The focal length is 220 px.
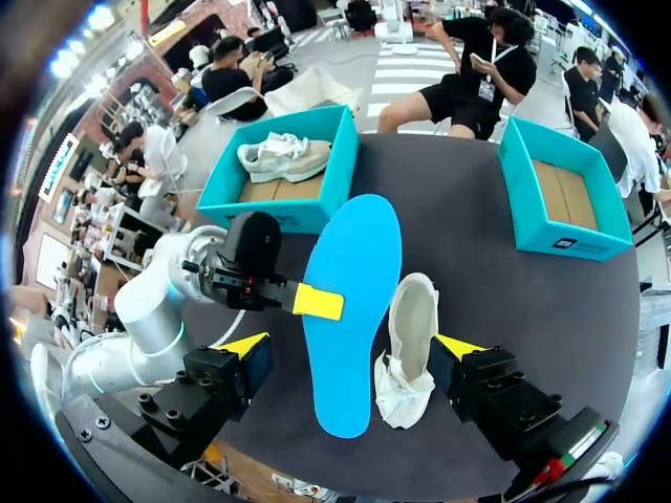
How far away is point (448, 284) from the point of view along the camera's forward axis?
41.5cm

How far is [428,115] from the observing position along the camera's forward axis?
0.952 m

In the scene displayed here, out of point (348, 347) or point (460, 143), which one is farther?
point (460, 143)

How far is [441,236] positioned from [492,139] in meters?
1.586

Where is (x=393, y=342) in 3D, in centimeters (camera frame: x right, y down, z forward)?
(6.5, 12.9, 31.7)

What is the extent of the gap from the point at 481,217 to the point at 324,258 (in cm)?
40.8

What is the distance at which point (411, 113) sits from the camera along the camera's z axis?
3.109ft

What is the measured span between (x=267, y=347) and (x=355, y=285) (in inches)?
4.17

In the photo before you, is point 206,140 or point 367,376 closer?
point 367,376

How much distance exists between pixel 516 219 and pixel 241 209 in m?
0.618

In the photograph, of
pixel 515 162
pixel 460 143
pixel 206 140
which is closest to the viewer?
pixel 515 162

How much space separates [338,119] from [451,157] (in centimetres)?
31.4

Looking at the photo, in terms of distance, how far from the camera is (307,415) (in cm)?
39.0

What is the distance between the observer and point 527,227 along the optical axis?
0.342 meters

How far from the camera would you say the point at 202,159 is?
2146 mm

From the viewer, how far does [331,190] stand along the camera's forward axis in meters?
0.416

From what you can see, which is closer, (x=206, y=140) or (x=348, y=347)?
(x=348, y=347)

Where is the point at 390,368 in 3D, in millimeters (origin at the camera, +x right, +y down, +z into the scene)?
(51, 144, 258)

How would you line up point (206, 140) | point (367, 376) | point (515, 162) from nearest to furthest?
point (367, 376)
point (515, 162)
point (206, 140)

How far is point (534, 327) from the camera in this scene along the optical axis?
1.104 ft

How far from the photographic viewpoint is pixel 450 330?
0.387m

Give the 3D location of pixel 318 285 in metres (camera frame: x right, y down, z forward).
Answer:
(-0.030, 0.025, 0.200)

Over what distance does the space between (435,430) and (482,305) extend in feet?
0.917
